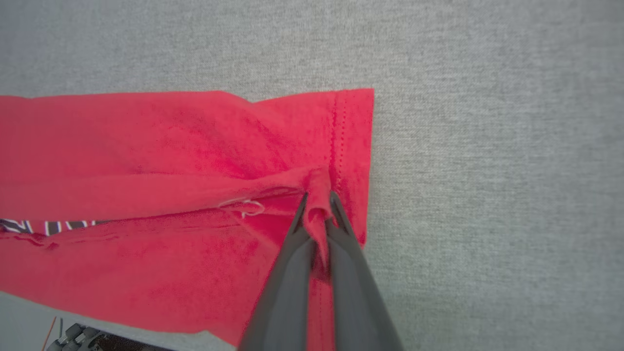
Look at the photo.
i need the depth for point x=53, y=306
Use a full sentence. The camera depth at point x=53, y=306 is 14.8 cm.
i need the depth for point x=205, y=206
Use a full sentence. The camera depth at point x=205, y=206 is 12.2 cm.
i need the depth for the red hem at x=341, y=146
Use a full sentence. The camera depth at the red hem at x=341, y=146 is 11.0 cm.
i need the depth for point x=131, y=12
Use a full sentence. The camera depth at point x=131, y=12 is 15.7 cm.
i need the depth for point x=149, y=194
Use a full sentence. The camera depth at point x=149, y=194 is 12.7 cm.
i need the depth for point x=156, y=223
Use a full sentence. The camera depth at point x=156, y=223 is 13.4 cm.
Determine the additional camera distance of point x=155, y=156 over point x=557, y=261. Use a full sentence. Depth-wise, point x=155, y=156 exceeds point x=557, y=261 by 3.3 cm.
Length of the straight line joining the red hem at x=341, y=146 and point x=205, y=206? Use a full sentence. The actual distance between the red hem at x=341, y=146 and point x=205, y=206 is close to 7.5 cm.
